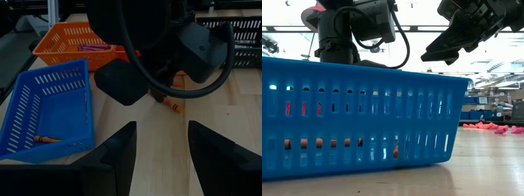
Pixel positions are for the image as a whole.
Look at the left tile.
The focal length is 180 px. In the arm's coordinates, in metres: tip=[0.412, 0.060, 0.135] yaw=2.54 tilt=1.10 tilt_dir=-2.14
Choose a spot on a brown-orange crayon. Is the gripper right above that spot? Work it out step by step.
Brown-orange crayon: pixel (46, 139)
Spot straight below the gripper: (162, 191)
Gap right in the picture ~ -0.167 m
Gap up in the picture ~ 0.071 m
Picture right, in the arm's axes = (cos(yaw), sin(yaw)) = (cos(2.54), sin(2.54)) = (-0.824, 0.566)
Picture up, in the arm's axes = (-sin(yaw), cos(yaw)) = (-0.566, -0.824)
Move = gap right * picture right + gap up * picture up = -0.167 * (-0.824, 0.566) + 0.071 * (-0.566, -0.824) = (0.097, -0.153) m
Goal = tip + move = (0.412, 0.060) + (0.097, -0.153) = (0.509, -0.093) m
Distance to move = sqrt(0.097**2 + (-0.153)**2) = 0.181 m
Lined up (within 0.02 m)? 0.181 >= 0.02, so no
